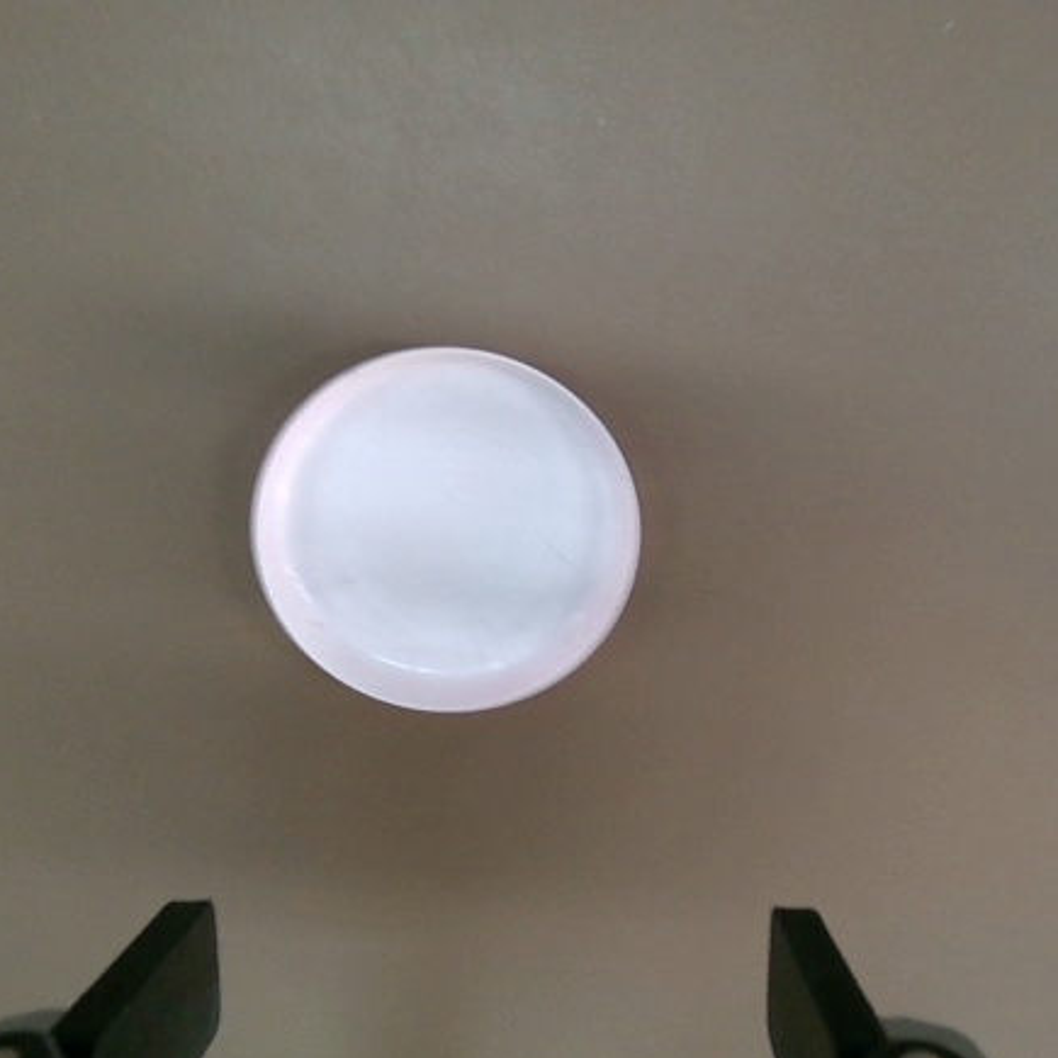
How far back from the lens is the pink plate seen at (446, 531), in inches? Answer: 18.4 inches
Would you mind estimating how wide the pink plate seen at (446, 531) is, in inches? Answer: 7.3 inches
